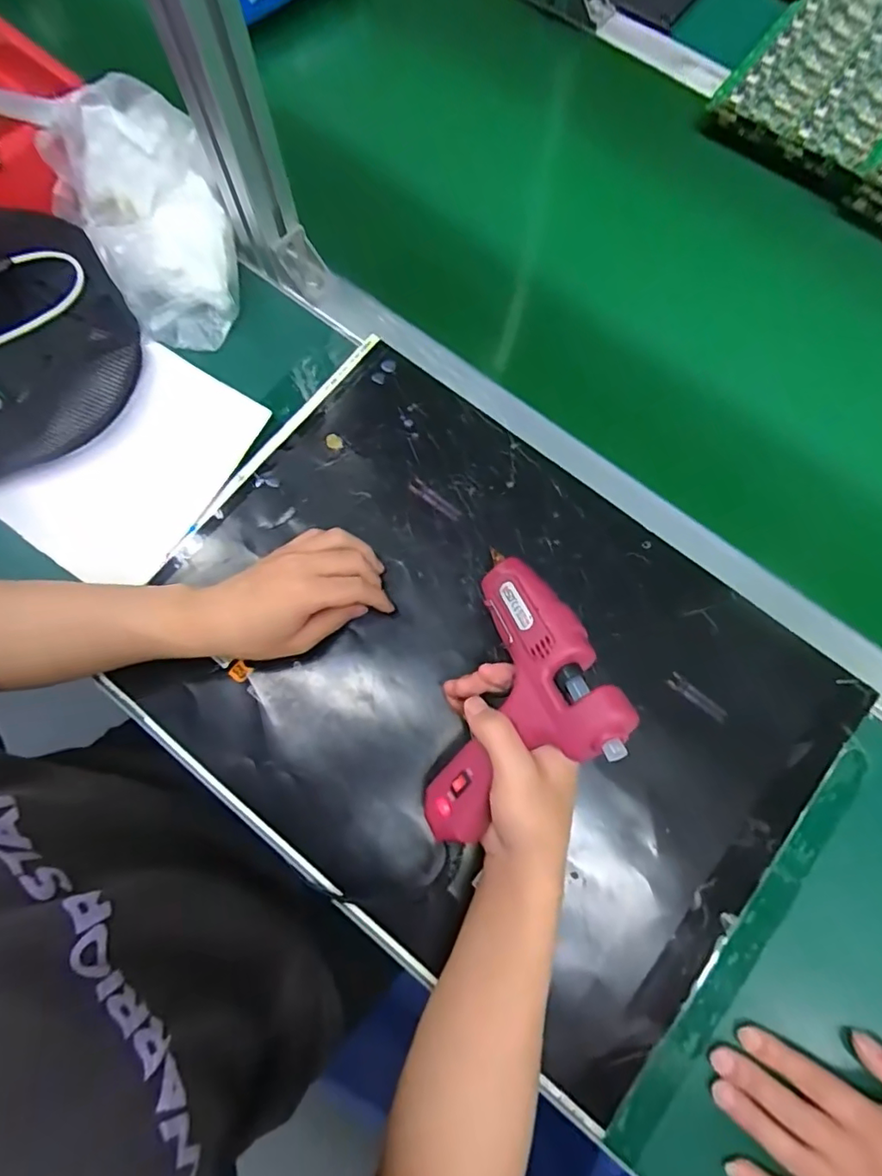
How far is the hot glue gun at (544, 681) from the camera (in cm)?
35.1
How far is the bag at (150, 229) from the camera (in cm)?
47.8
